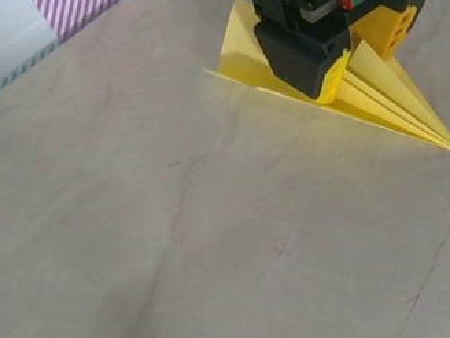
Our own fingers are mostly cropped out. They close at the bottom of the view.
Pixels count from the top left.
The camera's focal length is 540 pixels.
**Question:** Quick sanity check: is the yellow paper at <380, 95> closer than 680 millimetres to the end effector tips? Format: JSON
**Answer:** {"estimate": true}

